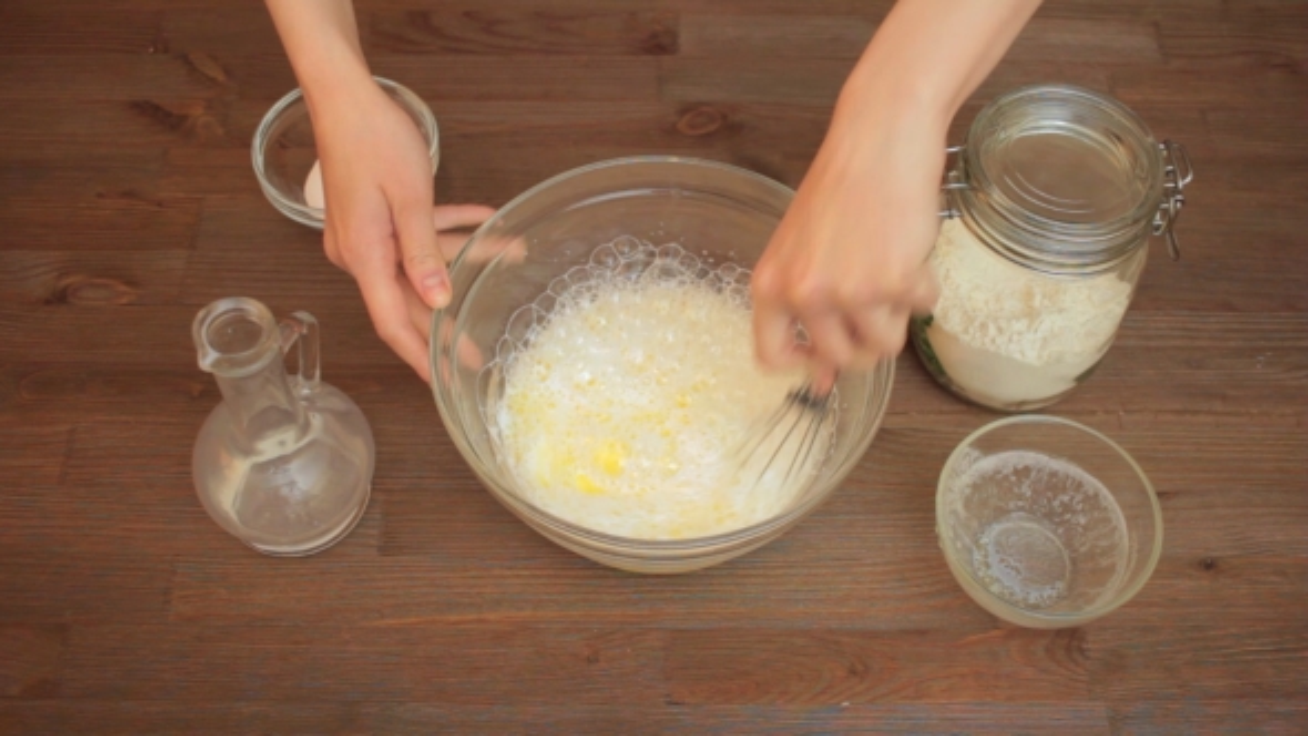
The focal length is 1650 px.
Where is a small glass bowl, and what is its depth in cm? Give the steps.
Location: (1047, 522)
Edges: (941, 473), (1151, 570)
Size in the image = √((1151 − 941)² + (570 − 473)²) = 231 px
Real size ≈ 11.7 cm
Distance = focal length × real size / size in the image = 1650 × 11.7 / 231 = 83.6 cm
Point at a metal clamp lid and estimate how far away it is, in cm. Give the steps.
Location: (1171, 193)
Edges: (1173, 260), (1176, 142)
Size in the image = √((1176 − 1173)² + (260 − 142)²) = 118 px
Real size ≈ 5.8 cm
Distance = focal length × real size / size in the image = 1650 × 5.8 / 118 = 81.1 cm
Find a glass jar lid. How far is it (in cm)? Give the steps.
Location: (1063, 178)
Edges: (961, 160), (1178, 202)
Size in the image = √((1178 − 961)² + (202 − 160)²) = 221 px
Real size ≈ 10.8 cm
Distance = focal length × real size / size in the image = 1650 × 10.8 / 221 = 80.6 cm
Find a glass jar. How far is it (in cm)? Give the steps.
Location: (1045, 242)
Edges: (976, 402), (1105, 96)
Size in the image = √((1105 − 976)² + (402 − 96)²) = 332 px
Real size ≈ 16.5 cm
Distance = focal length × real size / size in the image = 1650 × 16.5 / 332 = 82.0 cm
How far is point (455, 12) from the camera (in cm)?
101.4
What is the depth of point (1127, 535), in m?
0.820
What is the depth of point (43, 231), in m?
0.916
